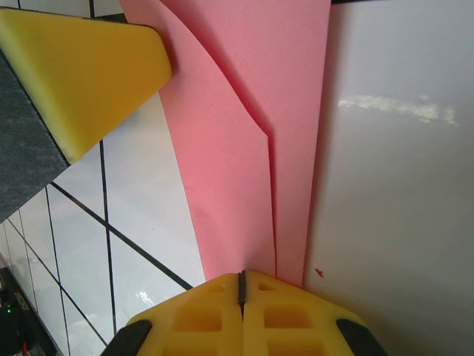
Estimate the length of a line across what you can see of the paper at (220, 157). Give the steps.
Real size ≈ 7.7 cm
Opposite edges: (178, 20), (255, 269)
Apparent size = √((255 − 178)² + (269 − 20)²) = 261 px
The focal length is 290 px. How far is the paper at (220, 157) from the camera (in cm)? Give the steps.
Depth = focal length × real size ÷ apparent size = 290 × 7.7 ÷ 261 = 8.6 cm
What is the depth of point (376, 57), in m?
0.058
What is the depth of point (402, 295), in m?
0.064
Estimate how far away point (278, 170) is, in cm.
7.6
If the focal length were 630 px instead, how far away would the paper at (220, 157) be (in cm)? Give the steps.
Depth = focal length × real size ÷ apparent size = 630 × 7.7 ÷ 261 = 18.6 cm
